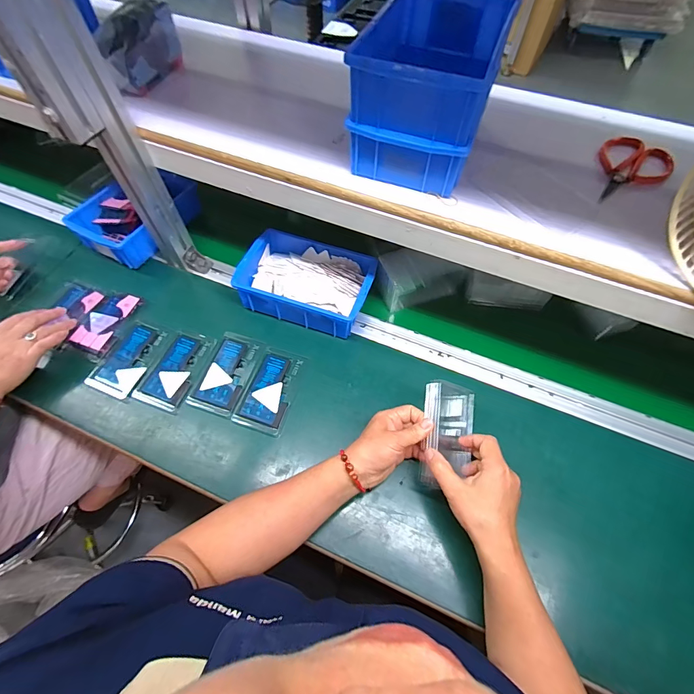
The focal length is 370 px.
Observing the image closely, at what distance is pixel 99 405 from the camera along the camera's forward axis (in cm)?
53.0

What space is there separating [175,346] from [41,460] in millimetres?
323

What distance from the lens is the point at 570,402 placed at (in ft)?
1.79

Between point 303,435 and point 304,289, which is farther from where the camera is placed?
point 304,289

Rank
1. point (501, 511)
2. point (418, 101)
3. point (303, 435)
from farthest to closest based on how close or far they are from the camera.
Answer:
point (303, 435), point (501, 511), point (418, 101)

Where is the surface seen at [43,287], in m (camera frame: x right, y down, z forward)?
(-0.516, -0.102, 0.635)

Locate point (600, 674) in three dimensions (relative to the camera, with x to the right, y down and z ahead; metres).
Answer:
(0.264, 0.341, 0.389)

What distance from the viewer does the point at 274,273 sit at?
59.9 cm

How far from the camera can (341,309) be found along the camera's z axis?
581 millimetres

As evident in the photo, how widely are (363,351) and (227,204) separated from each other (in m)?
0.41

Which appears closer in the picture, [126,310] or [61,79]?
[61,79]

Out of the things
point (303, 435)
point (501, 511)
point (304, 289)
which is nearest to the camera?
point (501, 511)

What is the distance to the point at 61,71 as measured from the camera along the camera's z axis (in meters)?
0.38

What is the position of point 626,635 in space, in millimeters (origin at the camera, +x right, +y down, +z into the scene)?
(304, 314, 406)

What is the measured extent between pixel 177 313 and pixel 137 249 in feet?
0.45

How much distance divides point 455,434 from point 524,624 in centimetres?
20.1

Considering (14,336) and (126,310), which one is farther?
(126,310)

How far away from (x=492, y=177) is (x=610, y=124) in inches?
7.73

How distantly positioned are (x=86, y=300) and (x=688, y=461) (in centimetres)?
91.2

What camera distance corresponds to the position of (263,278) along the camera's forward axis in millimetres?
602

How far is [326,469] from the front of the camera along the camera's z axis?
43.6 centimetres

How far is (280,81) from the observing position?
2.172 feet

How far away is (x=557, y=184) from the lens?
0.45 meters
